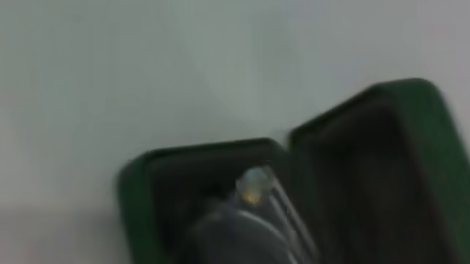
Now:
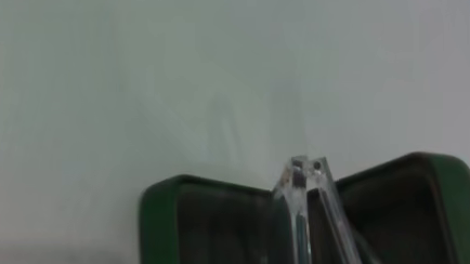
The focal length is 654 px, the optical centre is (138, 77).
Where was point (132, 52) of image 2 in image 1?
[93, 0]
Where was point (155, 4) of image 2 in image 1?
out of view
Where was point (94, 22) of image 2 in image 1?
out of view
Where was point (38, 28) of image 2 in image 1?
out of view
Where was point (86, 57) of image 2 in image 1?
[41, 14]
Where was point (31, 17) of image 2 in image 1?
out of view
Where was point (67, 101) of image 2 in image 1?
[24, 61]
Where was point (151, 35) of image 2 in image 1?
out of view
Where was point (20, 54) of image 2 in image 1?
out of view
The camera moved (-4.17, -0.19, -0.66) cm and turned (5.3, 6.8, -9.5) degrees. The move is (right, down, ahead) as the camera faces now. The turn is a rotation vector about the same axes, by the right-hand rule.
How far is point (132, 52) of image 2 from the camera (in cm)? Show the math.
In image 1: (93, 0)
Lens distortion: small
With the camera's turn undone = (93, 0) rotated by (-5.3, -6.8, 9.5) degrees = (23, 47)
Disparity in x = 23 - 132 = -109 px
Pixels from centre = 23 - 138 = -115 px
Depth = (focal length × move right - pixels from centre × move ahead) / disparity = (654 × (-4.17) - (-115) × (-0.66)) / (-109) = (-2727.18 - 75.9) / (-109) = -2803.08 / (-109) = 25.7 cm
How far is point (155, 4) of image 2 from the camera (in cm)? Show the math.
In image 1: out of view, so can't triangulate
Depth ≈ 27.5 cm
